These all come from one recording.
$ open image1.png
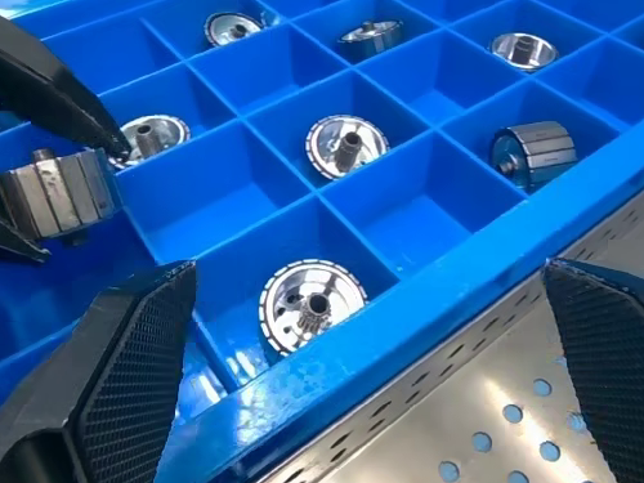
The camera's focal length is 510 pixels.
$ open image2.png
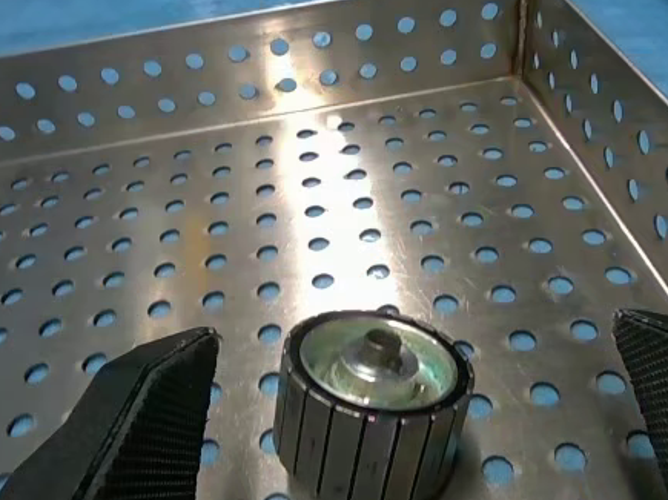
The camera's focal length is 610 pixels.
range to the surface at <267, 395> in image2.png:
0.145 metres
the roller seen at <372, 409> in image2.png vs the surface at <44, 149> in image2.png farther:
The surface at <44, 149> in image2.png
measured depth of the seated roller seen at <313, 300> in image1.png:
0.169 metres
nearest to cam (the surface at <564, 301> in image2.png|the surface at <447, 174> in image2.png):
The surface at <564, 301> in image2.png
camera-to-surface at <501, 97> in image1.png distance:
0.219 metres
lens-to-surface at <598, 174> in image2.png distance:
0.181 metres
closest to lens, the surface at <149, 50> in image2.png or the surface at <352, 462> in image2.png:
The surface at <352, 462> in image2.png
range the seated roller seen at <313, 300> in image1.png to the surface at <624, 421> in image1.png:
0.103 metres
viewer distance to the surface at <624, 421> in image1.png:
0.079 metres
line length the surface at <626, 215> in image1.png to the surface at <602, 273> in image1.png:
0.124 metres
